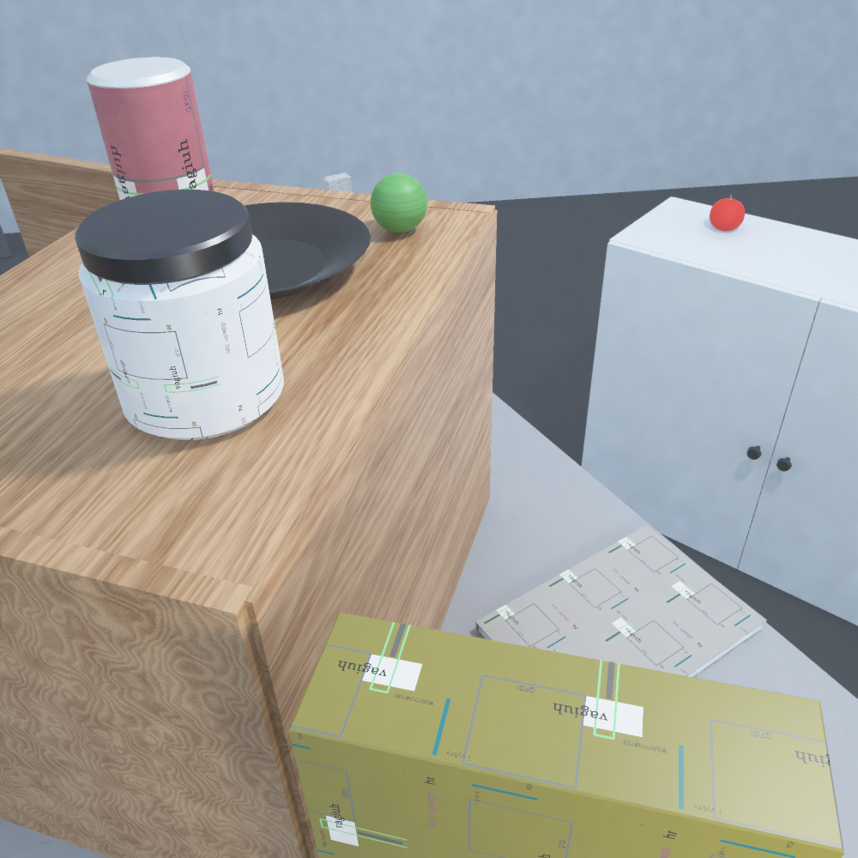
Along the camera's viewing axis, pixel (672, 587) is 70 cm out.
The distance between the lens and the ball at (398, 202) is 57 cm.
distance from the can at (150, 125) to the book at (631, 611) is roughly 54 cm
The depth of the book at (631, 611) is 68 cm.
The camera is separated from the jar at (182, 311) by 35 cm.
Going straight from pixel (4, 214) to the ball at (398, 202) covers 343 cm.
The camera is separated from the can at (150, 125) by 57 cm.
Between pixel (76, 806) and pixel (4, 214), the more distant from the lens is pixel (4, 214).
